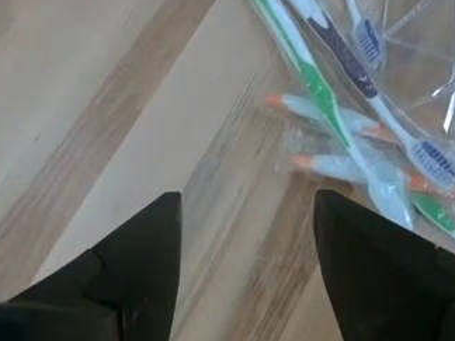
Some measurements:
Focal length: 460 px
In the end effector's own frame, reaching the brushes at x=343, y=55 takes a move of 6.9 cm to the right, 0.3 cm up and 17.9 cm forward.
